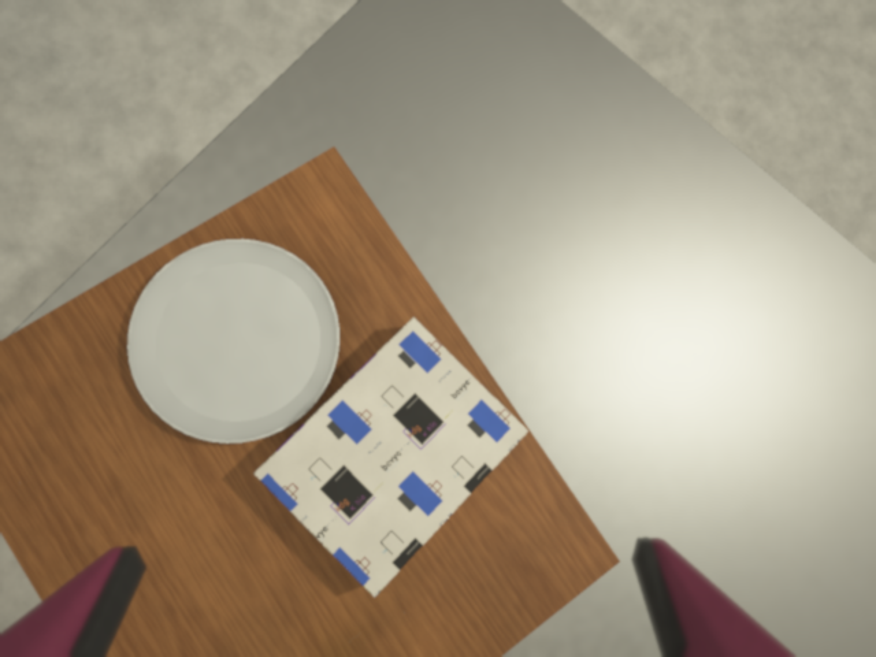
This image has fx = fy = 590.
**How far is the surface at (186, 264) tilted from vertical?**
48°

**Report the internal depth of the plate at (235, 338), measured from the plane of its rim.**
1.1 centimeters

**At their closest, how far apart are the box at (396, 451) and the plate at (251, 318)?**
0.6 centimeters

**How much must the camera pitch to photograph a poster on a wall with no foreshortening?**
79°

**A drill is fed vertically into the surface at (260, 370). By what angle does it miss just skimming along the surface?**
90°

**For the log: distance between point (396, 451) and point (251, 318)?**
14.1 centimeters

